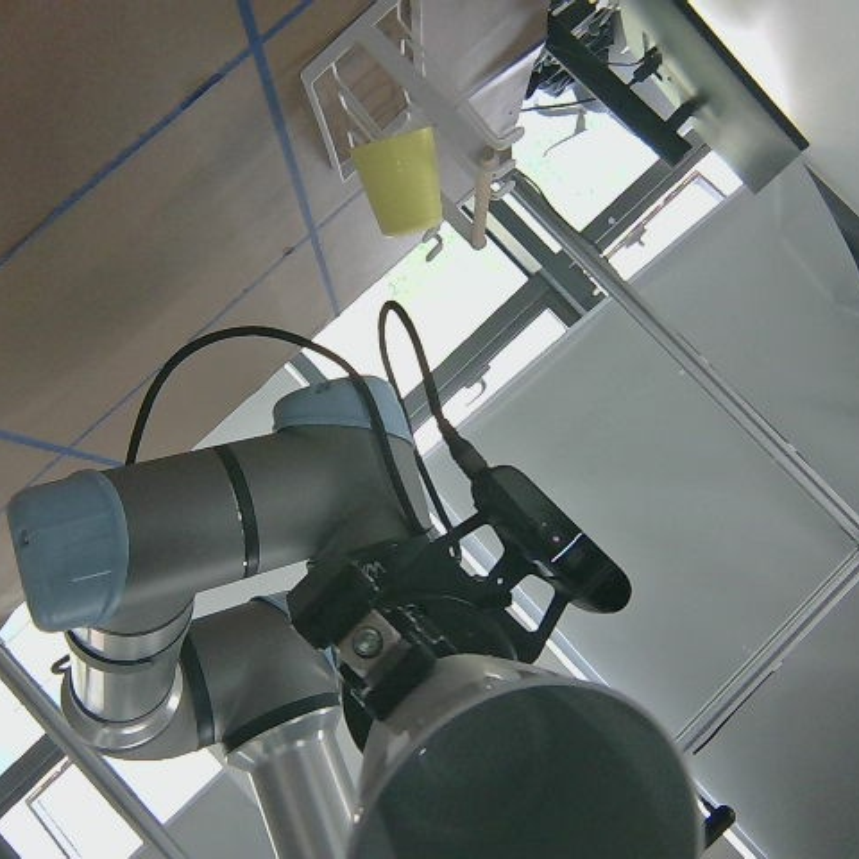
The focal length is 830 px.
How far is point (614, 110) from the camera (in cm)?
122.0
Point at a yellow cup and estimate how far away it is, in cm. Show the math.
Pixel: (396, 165)
Edge pixels: (390, 138), (416, 232)
Span in the image = sqrt((416 - 390)^2 + (232 - 138)^2) = 98 px
True span ≈ 8.1 cm
Distance from the camera = focal length * true span / span in the image = 830 * 8.1 / 98 = 68.6 cm
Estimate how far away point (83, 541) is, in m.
0.430
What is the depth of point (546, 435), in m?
2.687
